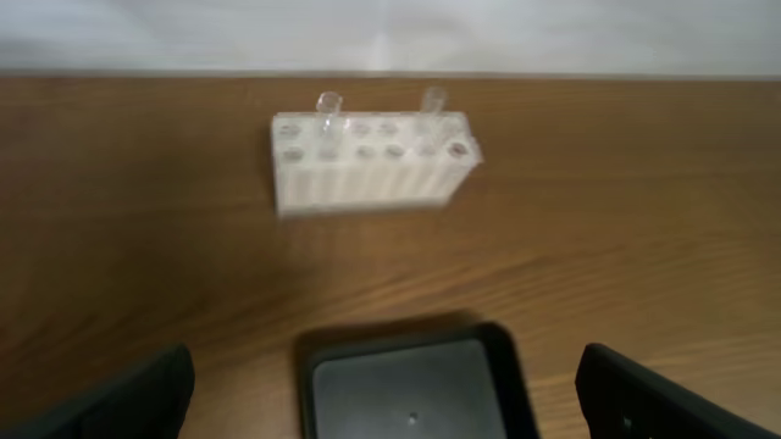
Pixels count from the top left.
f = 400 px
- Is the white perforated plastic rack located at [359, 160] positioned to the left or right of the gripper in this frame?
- From what I can see, left.
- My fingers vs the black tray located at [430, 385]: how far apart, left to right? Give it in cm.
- Looks like 3.1 cm right.
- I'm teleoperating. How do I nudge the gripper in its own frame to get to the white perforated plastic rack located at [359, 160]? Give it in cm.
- Shift 3.6 cm left, 3.0 cm down and 25.2 cm forward.
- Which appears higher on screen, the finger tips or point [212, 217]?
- Point [212, 217] is higher in the photo.
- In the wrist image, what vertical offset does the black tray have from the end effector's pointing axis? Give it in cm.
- Offset is 21.7 cm down.
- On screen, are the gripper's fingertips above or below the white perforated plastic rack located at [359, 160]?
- The gripper's fingertips appear below the white perforated plastic rack located at [359, 160] in the photo.
